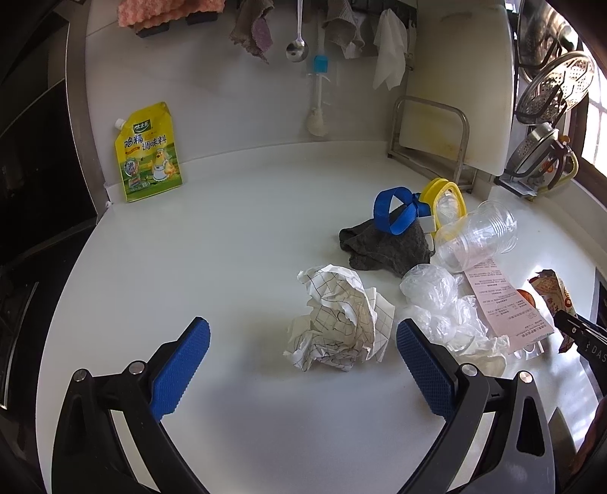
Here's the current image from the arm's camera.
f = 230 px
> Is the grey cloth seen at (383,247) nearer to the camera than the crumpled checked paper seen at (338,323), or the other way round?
The crumpled checked paper.
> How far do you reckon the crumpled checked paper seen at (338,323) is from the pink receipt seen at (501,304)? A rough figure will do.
Approximately 17 cm.
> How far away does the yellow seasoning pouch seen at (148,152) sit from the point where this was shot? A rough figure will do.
Approximately 34 cm.
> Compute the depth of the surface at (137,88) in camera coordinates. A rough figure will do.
Approximately 26 cm.
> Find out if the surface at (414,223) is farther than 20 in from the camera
No.
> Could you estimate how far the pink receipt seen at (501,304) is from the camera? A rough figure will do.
Approximately 16 cm.
